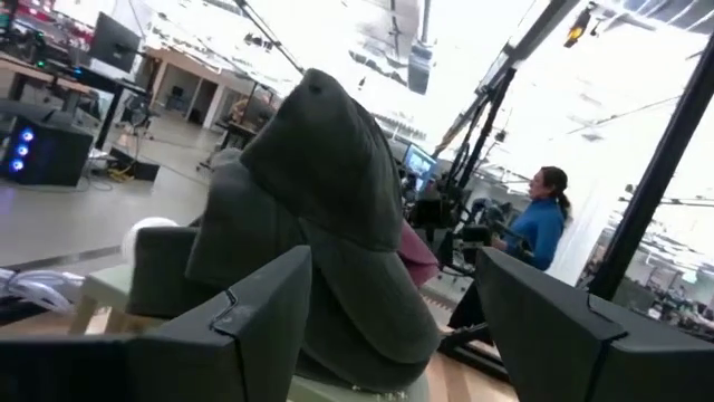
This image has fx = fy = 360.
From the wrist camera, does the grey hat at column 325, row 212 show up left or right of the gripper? left
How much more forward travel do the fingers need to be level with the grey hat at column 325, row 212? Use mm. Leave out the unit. 107
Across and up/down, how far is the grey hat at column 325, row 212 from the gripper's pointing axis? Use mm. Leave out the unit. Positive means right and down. (-31, 24)
